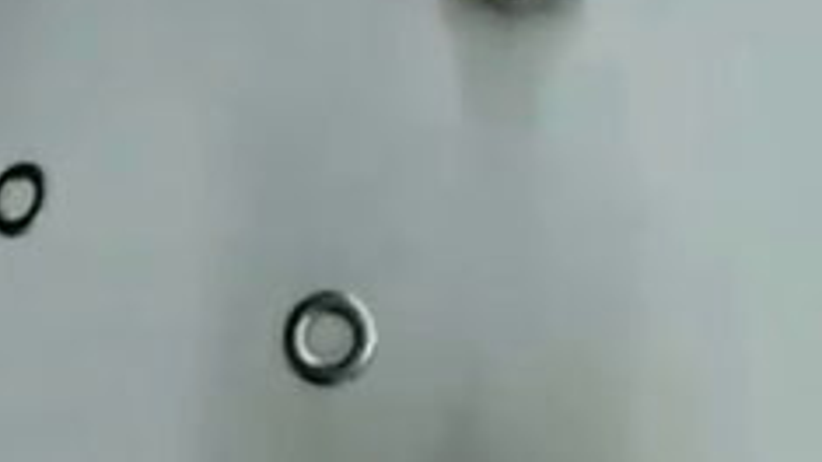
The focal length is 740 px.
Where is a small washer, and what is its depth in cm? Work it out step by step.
Location: (330, 306)
Edge pixels: (285, 337), (376, 337)
Span in pixels = 376 − 285 = 91 px
Physical span ≈ 1.9 cm
Depth = focal length × physical span / span in pixels = 740 × 1.9 / 91 = 15.5 cm
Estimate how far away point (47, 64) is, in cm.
17.4
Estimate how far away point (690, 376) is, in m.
0.149
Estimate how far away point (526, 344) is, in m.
0.151
